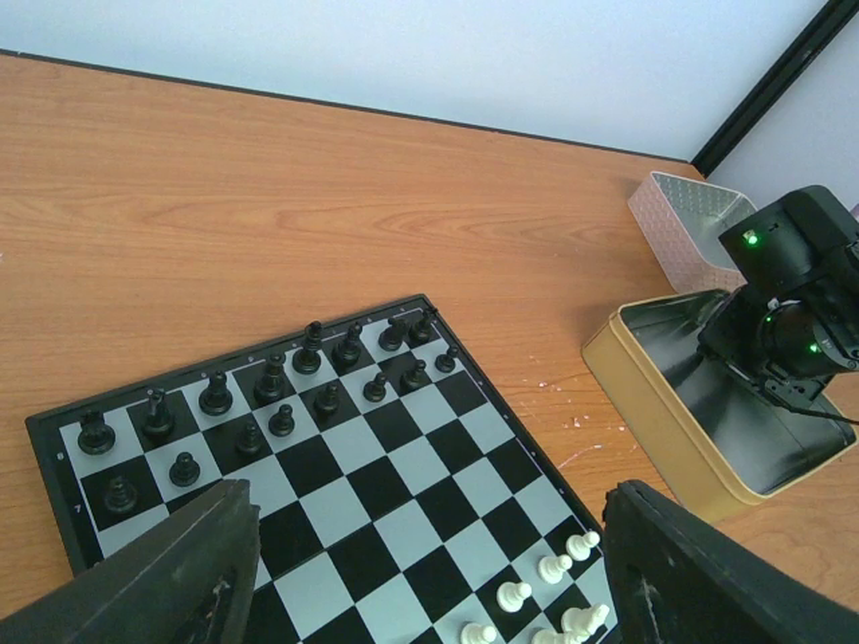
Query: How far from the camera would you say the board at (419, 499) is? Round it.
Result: 33 centimetres
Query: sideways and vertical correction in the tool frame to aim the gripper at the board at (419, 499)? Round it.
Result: left: 1 centimetre, down: 16 centimetres
